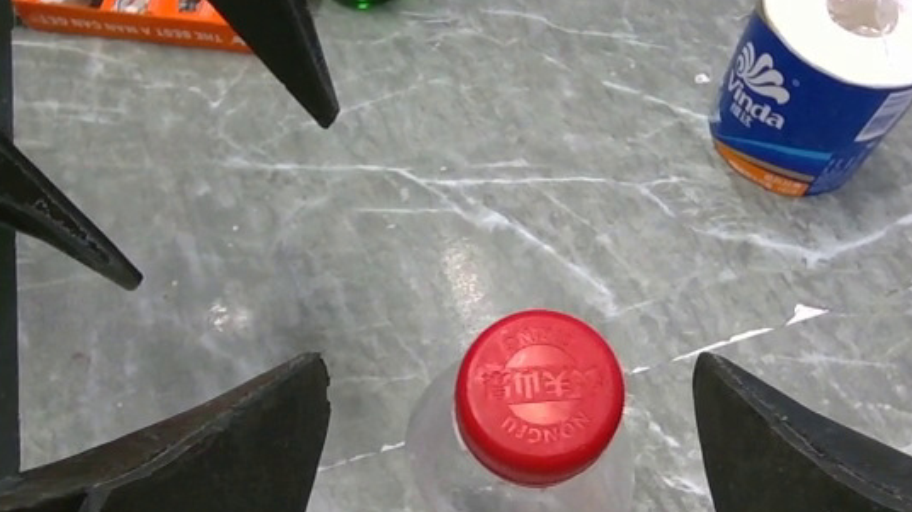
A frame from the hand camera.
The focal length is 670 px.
1. How far left or right of the fingertips is the red cap?
That's 0.7 centimetres right.
